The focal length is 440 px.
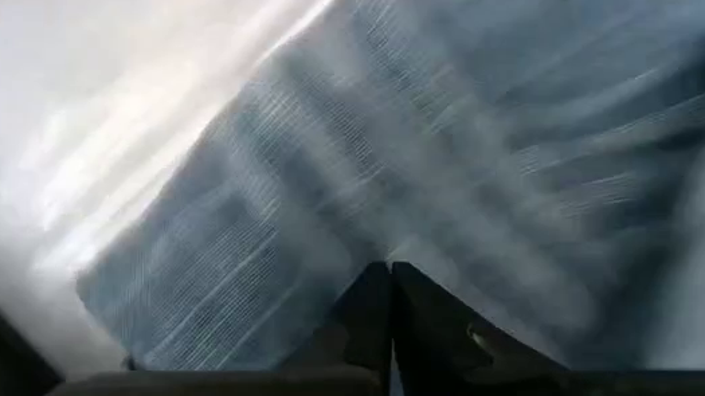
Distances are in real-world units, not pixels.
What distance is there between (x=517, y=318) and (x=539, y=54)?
68 mm

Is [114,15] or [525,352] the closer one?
[525,352]

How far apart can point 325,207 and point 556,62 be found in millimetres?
68

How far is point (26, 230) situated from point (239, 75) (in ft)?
0.250

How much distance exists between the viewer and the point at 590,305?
11.3 centimetres

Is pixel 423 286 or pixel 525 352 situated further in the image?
pixel 423 286

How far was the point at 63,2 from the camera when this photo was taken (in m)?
0.114

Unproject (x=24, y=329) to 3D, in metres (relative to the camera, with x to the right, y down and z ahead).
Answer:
(-0.097, 0.039, 0.125)

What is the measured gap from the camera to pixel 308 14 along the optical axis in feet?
0.369

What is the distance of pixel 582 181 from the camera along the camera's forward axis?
11.2 cm

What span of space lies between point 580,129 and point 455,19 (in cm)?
4.2

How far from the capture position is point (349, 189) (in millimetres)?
109

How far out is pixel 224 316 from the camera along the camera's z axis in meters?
0.108

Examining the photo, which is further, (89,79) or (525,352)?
(89,79)

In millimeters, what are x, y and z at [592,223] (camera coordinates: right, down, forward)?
(62, 7, 112)

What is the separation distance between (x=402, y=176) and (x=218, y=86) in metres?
0.054

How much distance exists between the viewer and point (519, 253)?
0.369 feet

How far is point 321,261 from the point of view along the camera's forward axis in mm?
111

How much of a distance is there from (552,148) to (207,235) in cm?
9.1

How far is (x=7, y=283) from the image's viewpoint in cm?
12.4

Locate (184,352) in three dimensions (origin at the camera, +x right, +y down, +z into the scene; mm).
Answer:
(-43, 39, 109)
